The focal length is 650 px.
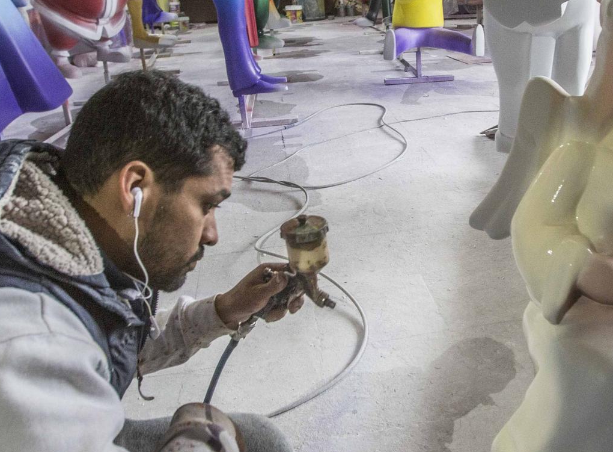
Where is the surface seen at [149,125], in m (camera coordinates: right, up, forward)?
(-0.24, 0.15, 0.96)

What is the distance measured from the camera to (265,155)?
3.79m

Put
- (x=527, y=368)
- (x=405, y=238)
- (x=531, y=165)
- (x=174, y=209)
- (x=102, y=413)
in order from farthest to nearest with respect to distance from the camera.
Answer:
(x=405, y=238) > (x=527, y=368) > (x=531, y=165) > (x=174, y=209) > (x=102, y=413)

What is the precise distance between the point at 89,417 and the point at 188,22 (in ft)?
29.1

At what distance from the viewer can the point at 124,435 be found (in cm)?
143

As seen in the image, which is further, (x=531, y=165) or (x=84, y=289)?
(x=531, y=165)

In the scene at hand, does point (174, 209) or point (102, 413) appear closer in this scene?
point (102, 413)

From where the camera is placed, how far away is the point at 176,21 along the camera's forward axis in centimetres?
817

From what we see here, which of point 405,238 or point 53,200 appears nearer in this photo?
point 53,200

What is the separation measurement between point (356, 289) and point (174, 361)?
1040 mm

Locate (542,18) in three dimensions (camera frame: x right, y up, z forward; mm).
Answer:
(786, 692, 2106)

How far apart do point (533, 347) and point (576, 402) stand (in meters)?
0.16

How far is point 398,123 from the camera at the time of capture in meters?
4.19

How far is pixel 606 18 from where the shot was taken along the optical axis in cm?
117

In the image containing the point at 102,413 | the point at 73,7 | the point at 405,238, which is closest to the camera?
the point at 102,413

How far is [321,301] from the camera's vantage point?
1417mm

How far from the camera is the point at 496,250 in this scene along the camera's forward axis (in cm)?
260

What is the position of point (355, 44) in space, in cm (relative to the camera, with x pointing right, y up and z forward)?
(56, 207, 723)

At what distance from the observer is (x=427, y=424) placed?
5.80ft

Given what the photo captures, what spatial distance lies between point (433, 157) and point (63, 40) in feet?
8.62

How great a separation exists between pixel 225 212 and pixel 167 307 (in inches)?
33.8

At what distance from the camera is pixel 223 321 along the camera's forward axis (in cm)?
144

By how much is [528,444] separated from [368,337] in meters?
0.89
